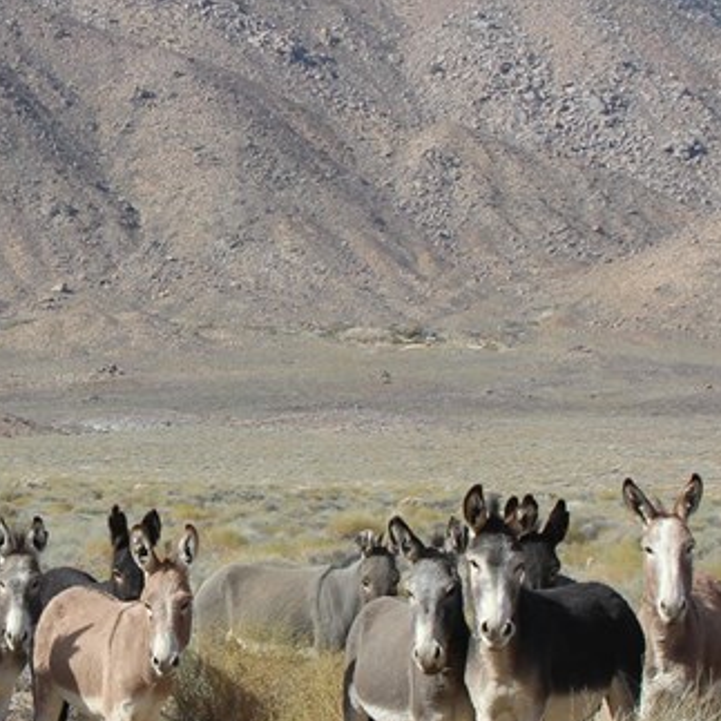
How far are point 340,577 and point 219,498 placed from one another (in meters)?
25.8

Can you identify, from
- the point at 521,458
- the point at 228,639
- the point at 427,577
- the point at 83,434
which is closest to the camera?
the point at 427,577

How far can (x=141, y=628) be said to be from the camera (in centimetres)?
1100

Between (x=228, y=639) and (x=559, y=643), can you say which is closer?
(x=559, y=643)

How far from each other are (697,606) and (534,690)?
84.3 inches

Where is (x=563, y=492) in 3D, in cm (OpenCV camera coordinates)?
(472, 307, 4487)

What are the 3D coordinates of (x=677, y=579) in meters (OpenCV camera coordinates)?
(1.70, 1.17, 10.34)

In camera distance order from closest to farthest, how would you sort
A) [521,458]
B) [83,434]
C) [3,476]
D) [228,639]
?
1. [228,639]
2. [3,476]
3. [521,458]
4. [83,434]

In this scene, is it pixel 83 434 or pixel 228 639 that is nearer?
pixel 228 639

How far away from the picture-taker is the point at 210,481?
50.4m

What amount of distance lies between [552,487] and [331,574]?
30610mm

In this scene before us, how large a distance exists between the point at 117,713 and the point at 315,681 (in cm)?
244

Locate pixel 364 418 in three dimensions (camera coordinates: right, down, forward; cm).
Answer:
(18, 240, 7954)

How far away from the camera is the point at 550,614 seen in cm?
1031

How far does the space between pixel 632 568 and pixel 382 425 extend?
51894 mm

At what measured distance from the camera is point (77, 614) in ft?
39.5

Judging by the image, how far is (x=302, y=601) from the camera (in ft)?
55.0

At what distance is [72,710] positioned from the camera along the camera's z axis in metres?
12.3

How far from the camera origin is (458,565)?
34.3ft

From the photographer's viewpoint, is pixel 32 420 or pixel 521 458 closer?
pixel 521 458

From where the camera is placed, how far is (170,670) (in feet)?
34.8

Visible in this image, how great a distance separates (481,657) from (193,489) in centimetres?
3483

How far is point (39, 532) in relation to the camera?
1312 centimetres
